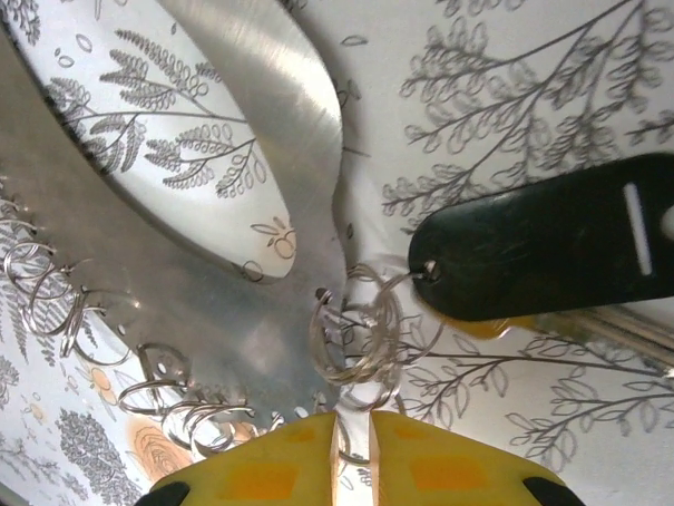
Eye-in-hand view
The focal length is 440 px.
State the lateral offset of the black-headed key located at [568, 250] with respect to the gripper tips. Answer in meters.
0.035m to the right.
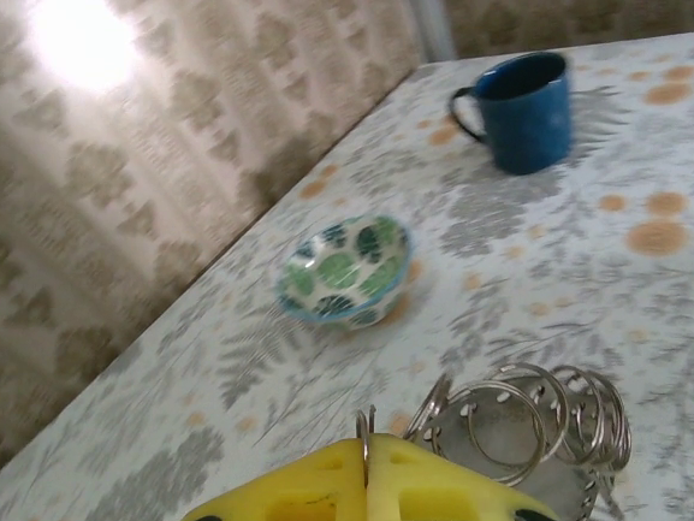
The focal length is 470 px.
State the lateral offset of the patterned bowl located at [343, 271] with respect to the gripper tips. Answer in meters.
0.018m to the left.
